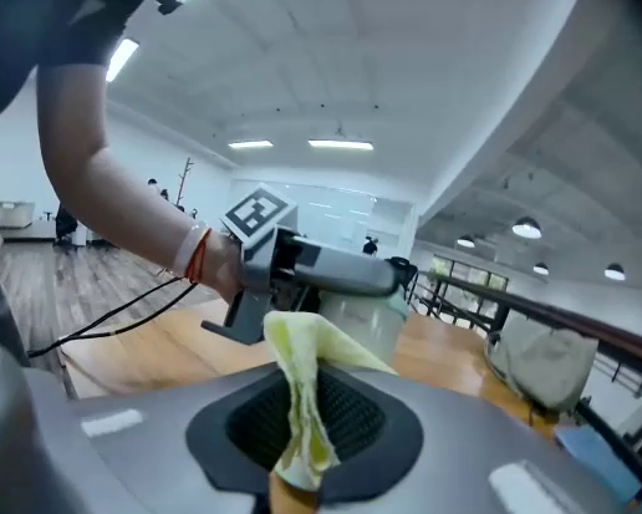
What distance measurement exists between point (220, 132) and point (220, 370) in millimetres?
6057

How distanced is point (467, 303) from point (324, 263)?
27.681 ft

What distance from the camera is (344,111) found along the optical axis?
330.4 cm

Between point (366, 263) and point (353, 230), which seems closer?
point (366, 263)

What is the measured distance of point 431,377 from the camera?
0.35 metres

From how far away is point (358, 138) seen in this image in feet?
13.12

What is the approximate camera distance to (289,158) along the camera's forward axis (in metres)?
4.88

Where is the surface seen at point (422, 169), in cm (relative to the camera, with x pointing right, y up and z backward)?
(230.2, 198.8, -385.9)

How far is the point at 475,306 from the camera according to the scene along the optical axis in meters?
6.11

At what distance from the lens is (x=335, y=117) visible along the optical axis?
11.610 feet

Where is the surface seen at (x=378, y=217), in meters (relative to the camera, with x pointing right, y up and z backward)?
(1.480, 1.024, -4.718)

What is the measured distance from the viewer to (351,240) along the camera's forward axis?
4.40 m

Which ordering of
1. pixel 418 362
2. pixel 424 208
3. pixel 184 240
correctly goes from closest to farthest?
1. pixel 184 240
2. pixel 418 362
3. pixel 424 208

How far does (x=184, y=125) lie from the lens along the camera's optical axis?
10.950 feet

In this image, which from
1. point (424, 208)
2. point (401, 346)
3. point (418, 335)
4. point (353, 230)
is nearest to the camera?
point (401, 346)

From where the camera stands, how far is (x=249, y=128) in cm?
444.7

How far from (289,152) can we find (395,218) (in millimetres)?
3340

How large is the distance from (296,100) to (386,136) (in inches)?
78.76

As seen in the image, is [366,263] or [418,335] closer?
[366,263]

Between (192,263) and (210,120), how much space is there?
621.6 centimetres

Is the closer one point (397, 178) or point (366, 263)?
point (366, 263)

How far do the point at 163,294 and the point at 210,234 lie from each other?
2462 mm

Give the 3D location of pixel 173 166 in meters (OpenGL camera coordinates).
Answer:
(-3.584, 2.313, -3.673)
